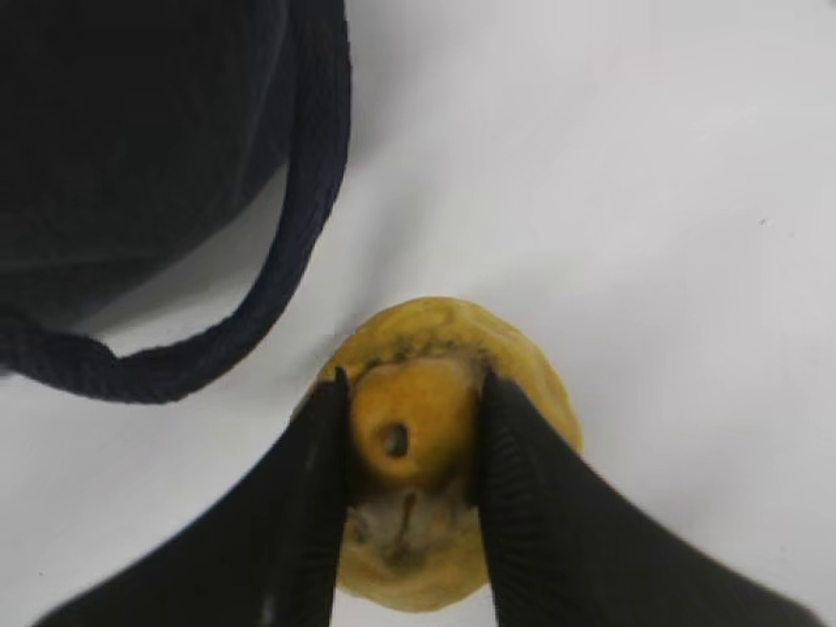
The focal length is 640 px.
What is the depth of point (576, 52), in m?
0.313
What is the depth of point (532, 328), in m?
0.256
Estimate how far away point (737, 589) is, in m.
0.061
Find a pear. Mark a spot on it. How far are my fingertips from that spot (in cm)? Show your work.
Where the fingertips would meet: at (415, 423), depth ≈ 12.1 cm
Pear: at (431, 524), depth ≈ 10.7 cm
Forward = object depth − fingertip depth = 10.7 − 12.1 = -1.4 cm
Right of the fingertips ≈ 0.3 cm
Down from the fingertips ≈ 1.4 cm
Distance = √(forward² + right² + down²) = √((-1.4)² + 0.3² + 1.4²) = 2.0 cm
